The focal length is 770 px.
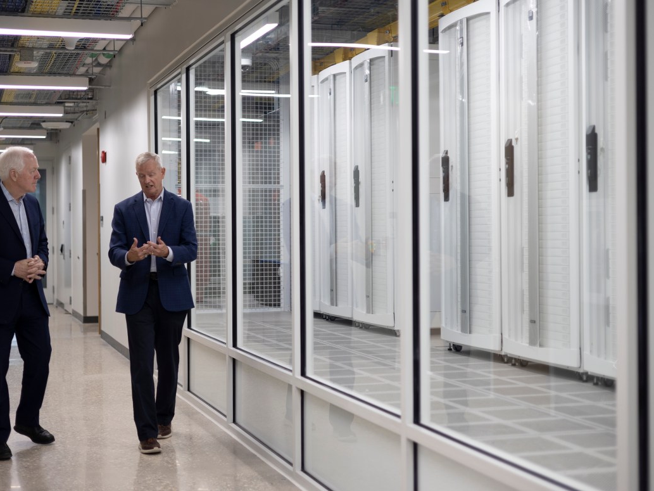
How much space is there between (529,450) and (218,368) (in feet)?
11.3

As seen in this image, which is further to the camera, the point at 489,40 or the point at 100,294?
the point at 100,294

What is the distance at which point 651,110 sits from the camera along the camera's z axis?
72.5 inches

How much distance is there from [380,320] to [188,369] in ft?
10.8

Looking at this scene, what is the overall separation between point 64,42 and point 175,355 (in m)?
4.94

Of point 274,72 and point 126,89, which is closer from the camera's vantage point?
point 274,72

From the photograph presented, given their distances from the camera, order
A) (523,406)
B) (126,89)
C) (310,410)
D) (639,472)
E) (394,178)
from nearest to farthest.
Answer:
1. (639,472)
2. (523,406)
3. (394,178)
4. (310,410)
5. (126,89)

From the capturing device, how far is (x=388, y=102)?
10.3 feet

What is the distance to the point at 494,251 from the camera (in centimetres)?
282

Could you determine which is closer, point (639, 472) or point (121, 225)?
point (639, 472)

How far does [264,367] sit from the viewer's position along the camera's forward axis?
4.40 meters

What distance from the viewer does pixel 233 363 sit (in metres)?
5.07

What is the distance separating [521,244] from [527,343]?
0.37 metres

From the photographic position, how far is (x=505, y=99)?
2999 mm

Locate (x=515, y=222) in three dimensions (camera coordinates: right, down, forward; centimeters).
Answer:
(70, -8, 285)

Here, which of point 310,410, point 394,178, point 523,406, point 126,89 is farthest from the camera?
point 126,89

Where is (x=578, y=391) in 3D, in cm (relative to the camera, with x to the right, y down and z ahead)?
(71, 41, 219)

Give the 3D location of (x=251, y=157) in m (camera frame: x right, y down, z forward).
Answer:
(-0.48, -0.56, 4.88)

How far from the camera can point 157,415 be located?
4714 millimetres

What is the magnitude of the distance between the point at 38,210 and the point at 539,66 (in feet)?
10.1

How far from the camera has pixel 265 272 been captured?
4609 millimetres

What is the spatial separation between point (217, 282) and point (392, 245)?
2.61m

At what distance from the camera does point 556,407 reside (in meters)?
2.30
